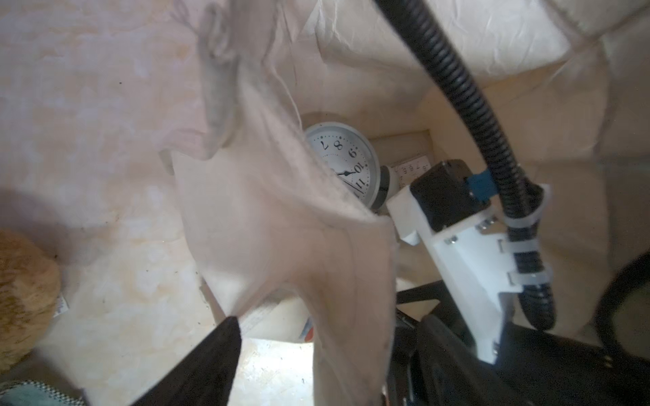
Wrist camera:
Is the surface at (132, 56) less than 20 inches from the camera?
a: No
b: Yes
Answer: b
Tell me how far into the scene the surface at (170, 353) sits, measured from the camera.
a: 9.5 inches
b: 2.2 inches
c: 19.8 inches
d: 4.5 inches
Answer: a
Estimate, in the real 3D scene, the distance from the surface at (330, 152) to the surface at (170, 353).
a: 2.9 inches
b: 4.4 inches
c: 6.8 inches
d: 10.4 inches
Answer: d
